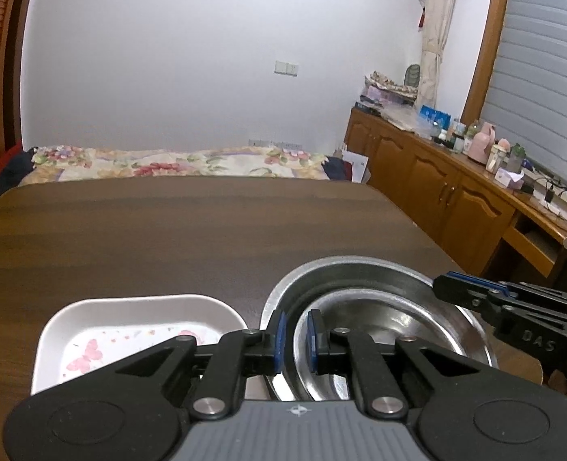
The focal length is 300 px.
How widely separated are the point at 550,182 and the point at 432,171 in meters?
0.67

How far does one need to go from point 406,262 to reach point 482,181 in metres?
1.09

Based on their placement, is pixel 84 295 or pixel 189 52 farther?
pixel 189 52

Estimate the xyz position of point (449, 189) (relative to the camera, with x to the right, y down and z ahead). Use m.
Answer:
(0.810, -0.213, 1.320)

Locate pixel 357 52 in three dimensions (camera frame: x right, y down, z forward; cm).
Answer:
(52.3, -132.3, 190.5)

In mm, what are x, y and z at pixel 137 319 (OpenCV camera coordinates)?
(-111, 65, 201)

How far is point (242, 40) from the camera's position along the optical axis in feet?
5.54

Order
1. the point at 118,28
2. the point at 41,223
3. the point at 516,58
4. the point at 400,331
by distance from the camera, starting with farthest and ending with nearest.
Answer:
the point at 118,28 → the point at 516,58 → the point at 41,223 → the point at 400,331

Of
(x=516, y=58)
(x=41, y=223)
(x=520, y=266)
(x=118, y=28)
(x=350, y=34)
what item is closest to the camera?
(x=41, y=223)

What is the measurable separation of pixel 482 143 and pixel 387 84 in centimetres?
84.6

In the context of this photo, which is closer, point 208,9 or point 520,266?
point 520,266

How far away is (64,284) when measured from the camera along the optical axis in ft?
0.75

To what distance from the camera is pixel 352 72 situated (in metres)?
1.99

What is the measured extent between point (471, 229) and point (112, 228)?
54.11 inches

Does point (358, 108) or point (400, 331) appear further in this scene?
point (358, 108)

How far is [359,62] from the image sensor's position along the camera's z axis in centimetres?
195.5

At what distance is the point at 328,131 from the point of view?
2.21m

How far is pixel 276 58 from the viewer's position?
1.81 metres

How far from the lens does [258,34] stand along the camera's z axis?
66.57 inches

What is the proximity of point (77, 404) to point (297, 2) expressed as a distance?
2.23 m

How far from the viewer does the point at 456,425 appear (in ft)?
0.15

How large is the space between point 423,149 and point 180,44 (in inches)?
63.62

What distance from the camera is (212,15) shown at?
1.54 meters
